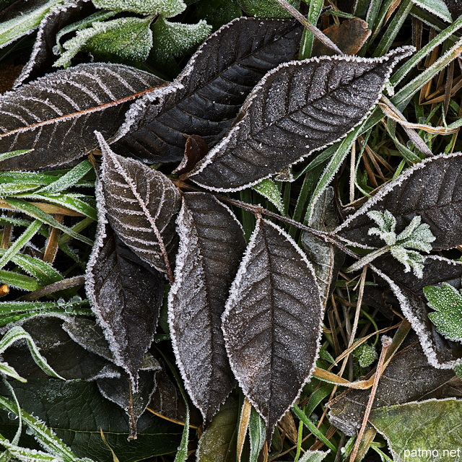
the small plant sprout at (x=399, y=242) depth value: 21.3 centimetres
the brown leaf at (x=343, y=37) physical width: 1.0 centimetres
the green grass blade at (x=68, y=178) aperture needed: 0.4 centimetres
